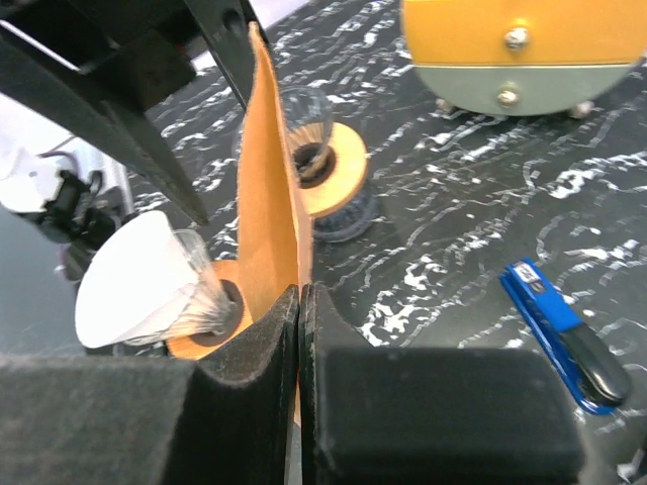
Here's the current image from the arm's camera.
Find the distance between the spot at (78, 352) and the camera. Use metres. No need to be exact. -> Approx. 0.56 m.
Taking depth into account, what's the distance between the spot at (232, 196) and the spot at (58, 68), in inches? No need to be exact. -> Approx. 17 in.
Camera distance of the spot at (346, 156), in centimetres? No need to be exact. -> Approx. 42 cm.
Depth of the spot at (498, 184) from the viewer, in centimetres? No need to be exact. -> Approx. 47 cm.
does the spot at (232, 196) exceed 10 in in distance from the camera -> Yes.
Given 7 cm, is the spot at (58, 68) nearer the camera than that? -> No.
